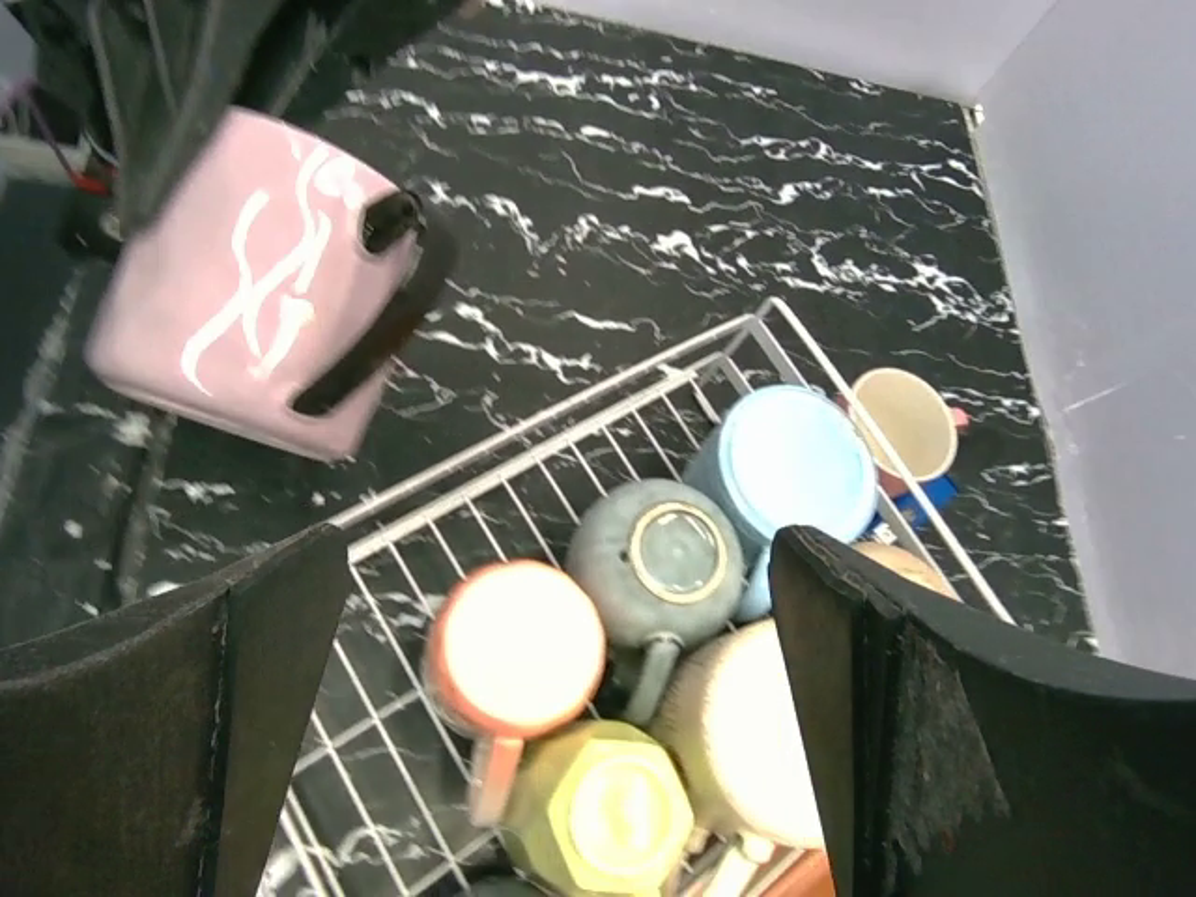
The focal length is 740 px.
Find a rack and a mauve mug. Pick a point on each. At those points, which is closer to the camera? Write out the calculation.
Rack: pixel (376, 823), depth ≈ 41.6 cm
Mauve mug: pixel (516, 640), depth ≈ 34.1 cm
Compare the depths: 34.1 < 41.6
Closer: mauve mug
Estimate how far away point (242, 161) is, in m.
0.21
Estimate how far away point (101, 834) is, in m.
0.07
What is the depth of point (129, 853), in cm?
7.8
